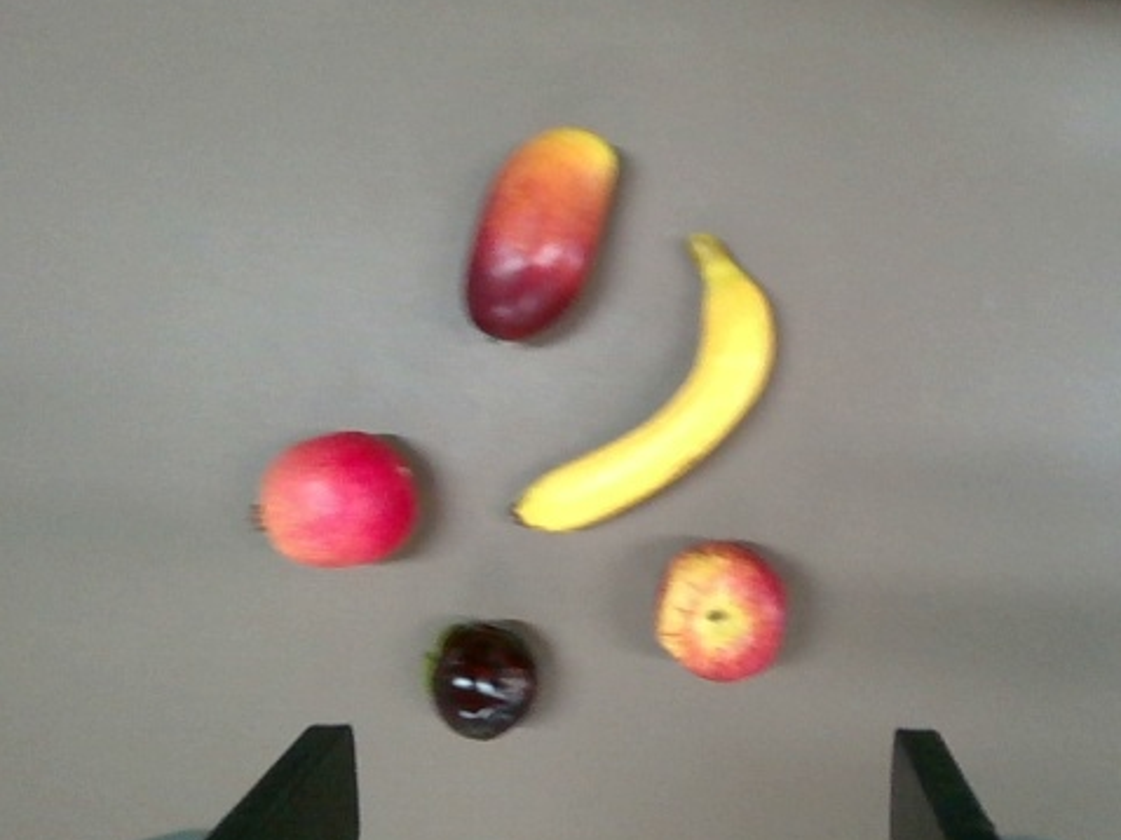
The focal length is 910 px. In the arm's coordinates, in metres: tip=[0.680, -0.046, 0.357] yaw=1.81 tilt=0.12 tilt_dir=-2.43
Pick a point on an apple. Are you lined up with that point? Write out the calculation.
Apple: at (723, 599)
Going straight down, the gripper lands at: (694, 562)
Offset right in the image ≈ 0.014 m
Offset up in the image ≈ -0.019 m
Image right, in the arm's axes = (cos(yaw), sin(yaw)) = (cos(1.81), sin(1.81)) = (-0.237, 0.972)
Image up, in the arm's axes = (-sin(yaw), cos(yaw)) = (-0.972, -0.237)
Move = offset right * image right + offset up * image up = 0.014 * (-0.237, 0.972) + (-0.019) * (-0.972, -0.237) = (0.015, 0.018) m
New position = tip + move = (0.680, -0.046) + (0.015, 0.018) = (0.695, -0.028) m
Distance to move = sqrt(0.015^2 + 0.018^2) = 0.023 m
Lined up (within 0.02 m)? 0.023 >= 0.02, so no
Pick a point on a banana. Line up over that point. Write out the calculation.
Banana: at (634, 468)
Going straight down, the gripper lands at: (694, 562)
Offset right in the image ≈ -0.033 m
Offset up in the image ≈ 0.048 m
Image right, in the arm's axes = (cos(yaw), sin(yaw)) = (cos(1.81), sin(1.81)) = (-0.237, 0.972)
Image up, in the arm's axes = (-sin(yaw), cos(yaw)) = (-0.972, -0.237)
Move = offset right * image right + offset up * image up = -0.033 * (-0.237, 0.972) + 0.048 * (-0.972, -0.237) = (-0.039, -0.043) m
New position = tip + move = (0.680, -0.046) + (-0.039, -0.043) = (0.641, -0.089) m
Distance to move = sqrt((-0.039)^2 + (-0.043)^2) = 0.058 m
Lined up to begin with (within 0.02 m)? 0.058 >= 0.02, so no
